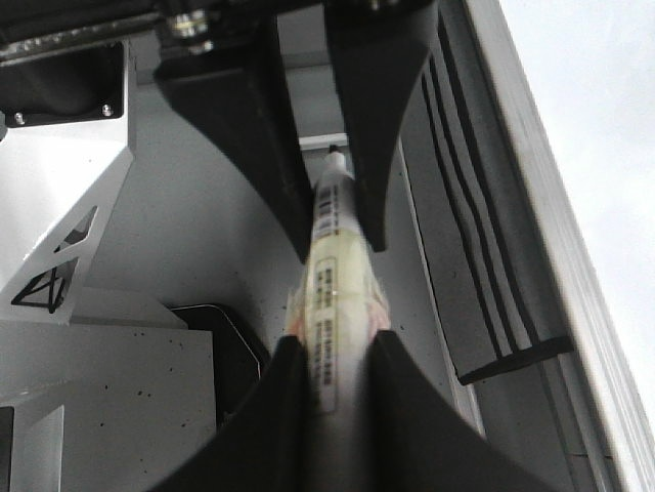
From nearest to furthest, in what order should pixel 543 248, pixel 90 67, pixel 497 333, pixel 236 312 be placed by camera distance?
pixel 543 248 → pixel 90 67 → pixel 497 333 → pixel 236 312

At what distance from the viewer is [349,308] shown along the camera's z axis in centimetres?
11.5

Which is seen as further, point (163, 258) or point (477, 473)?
point (163, 258)

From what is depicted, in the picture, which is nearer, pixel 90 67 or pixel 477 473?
pixel 477 473

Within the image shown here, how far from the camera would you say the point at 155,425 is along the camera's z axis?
65.8 cm

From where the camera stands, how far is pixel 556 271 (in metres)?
0.28

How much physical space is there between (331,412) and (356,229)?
0.06m

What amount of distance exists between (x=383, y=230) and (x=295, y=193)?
30 millimetres

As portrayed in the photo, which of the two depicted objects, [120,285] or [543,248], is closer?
[543,248]

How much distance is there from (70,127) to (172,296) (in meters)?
0.76

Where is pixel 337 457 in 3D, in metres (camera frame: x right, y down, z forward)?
(0.001, 0.038, 0.086)

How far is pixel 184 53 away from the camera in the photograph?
10.4 cm

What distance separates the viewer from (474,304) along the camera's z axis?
0.52 m

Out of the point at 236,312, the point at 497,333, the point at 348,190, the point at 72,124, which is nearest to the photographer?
the point at 348,190

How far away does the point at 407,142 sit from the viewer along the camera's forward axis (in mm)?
695

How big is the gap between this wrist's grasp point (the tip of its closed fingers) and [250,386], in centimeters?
87.1

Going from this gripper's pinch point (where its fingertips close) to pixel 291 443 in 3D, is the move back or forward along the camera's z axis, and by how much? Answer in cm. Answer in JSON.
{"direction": "back", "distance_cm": 4.5}

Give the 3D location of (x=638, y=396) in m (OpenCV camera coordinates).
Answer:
(0.149, 0.078, 0.245)

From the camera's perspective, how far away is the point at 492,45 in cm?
32.7

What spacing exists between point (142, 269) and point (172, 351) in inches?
18.01

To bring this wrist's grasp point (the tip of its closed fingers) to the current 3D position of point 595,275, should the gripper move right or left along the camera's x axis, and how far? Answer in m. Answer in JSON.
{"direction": "right", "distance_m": 0.139}

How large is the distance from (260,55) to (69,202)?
363 mm

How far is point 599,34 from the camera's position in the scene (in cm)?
27.7

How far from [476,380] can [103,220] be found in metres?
0.42

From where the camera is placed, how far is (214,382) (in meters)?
0.89

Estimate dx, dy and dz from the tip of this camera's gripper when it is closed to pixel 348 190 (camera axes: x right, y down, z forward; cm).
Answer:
(0.4, -4.6, 3.5)

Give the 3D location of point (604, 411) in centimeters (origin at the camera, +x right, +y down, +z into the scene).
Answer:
(13.6, 8.8, 25.2)
